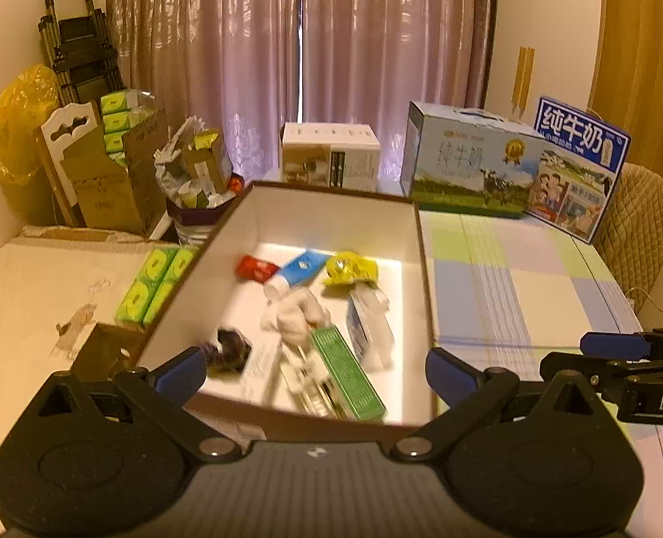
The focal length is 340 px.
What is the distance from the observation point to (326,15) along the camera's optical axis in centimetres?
115.4

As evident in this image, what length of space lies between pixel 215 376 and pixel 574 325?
54.1 cm

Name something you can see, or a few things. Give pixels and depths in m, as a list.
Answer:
- yellow packet (350,267): 0.485 m
- white cloth (296,314): 0.373 m
- white carton (330,158): 0.586 m
- red packet (256,267): 0.465 m
- green carton (348,381): 0.303 m
- blue tube (296,273): 0.463 m

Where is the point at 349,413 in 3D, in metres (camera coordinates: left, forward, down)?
(-0.017, 0.282, 0.130)

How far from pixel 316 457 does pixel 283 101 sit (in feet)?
5.255

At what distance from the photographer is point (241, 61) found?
131.2cm

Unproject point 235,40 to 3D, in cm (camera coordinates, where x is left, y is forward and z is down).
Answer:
(43.1, 124.0, -105.8)

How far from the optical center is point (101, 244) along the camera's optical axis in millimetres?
968

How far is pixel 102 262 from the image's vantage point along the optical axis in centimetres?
90.6

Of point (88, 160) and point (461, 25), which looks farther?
point (461, 25)

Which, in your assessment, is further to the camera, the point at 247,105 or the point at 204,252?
the point at 247,105

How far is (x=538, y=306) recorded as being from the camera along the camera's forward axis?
47.2cm

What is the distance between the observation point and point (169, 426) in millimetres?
63

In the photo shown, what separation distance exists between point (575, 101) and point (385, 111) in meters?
0.972

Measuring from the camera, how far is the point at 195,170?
1.040 meters

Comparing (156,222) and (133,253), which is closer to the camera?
(133,253)

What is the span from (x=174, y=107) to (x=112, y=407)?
1.794m

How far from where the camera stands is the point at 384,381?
36.9 centimetres
